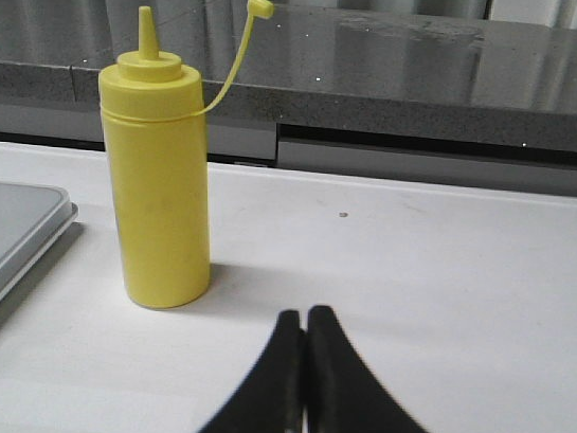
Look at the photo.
The camera's distance to the spot at pixel (0,68) comes out to 572 mm.
Measured from the camera, the spot at pixel (242,149) sits behind the spot at pixel (168,167) by 287 mm.
The z-distance from the camera to the spot at pixel (411,167) is 584 mm.
Seen from the camera, the spot at pixel (355,362) lies at a depth of 89 mm.
Measured in 3D, the distance from the spot at pixel (38,285) to the spot at pixel (168,167) is 156 mm.
The spot at pixel (38,285) has a depth from the camera of 394 mm.
From the look of it, the spot at pixel (384,214) is 514 mm from the camera.
